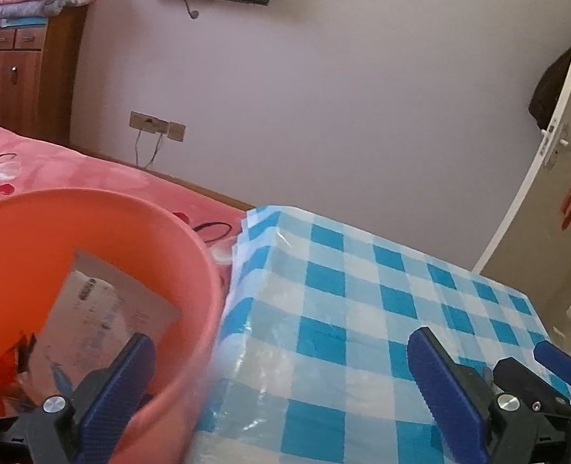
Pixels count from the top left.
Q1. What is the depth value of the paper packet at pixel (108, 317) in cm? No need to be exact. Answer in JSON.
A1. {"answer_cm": 21}

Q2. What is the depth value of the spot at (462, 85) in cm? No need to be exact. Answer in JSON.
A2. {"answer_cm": 124}

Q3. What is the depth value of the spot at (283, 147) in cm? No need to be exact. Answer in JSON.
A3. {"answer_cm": 155}

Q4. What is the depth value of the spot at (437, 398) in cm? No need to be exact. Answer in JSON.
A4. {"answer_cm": 8}

